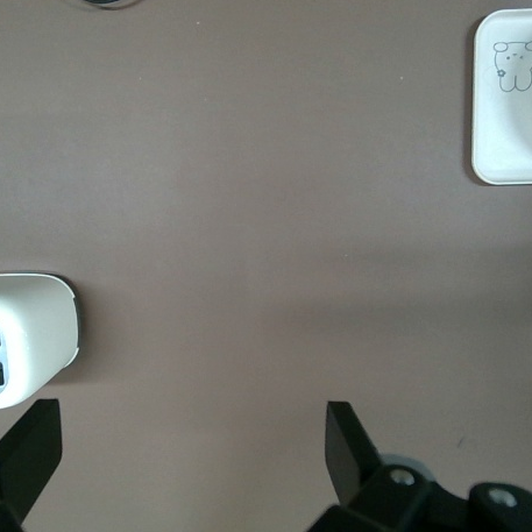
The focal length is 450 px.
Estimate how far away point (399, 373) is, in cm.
63.1
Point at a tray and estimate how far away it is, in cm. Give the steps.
Pixel: (518, 144)
Opposite edges: (530, 9), (530, 183)
Apparent size = 183 - 9 = 174 px
True size ≈ 22.1 cm
Depth = focal length · true size / apparent size = 450 · 22.1 / 174 = 57.2 cm
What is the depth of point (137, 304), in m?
0.628
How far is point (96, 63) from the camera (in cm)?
59.7
